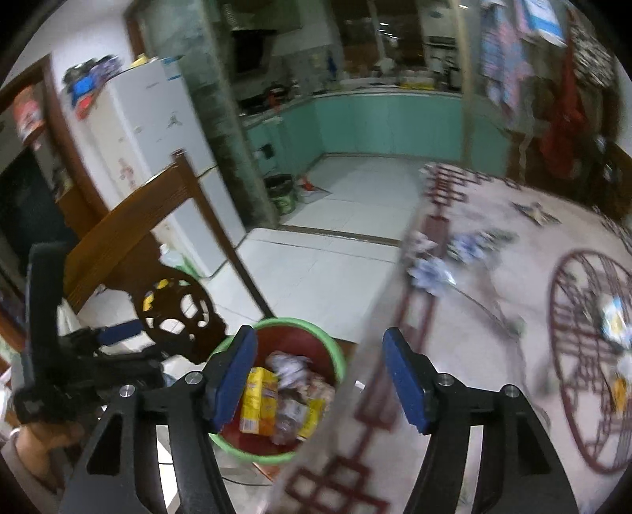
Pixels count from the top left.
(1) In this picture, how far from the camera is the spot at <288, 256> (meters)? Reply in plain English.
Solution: The camera is separated from the spot at <288, 256> by 1.532 metres.
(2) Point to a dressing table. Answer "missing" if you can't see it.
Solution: missing
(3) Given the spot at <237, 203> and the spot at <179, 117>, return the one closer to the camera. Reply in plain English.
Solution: The spot at <237, 203> and the spot at <179, 117> differ in depth, and the closer of them is the spot at <179, 117>.
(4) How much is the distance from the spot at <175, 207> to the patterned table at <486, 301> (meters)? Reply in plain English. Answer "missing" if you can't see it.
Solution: The real-world distance between the spot at <175, 207> and the patterned table at <486, 301> is approximately 0.533 metres.
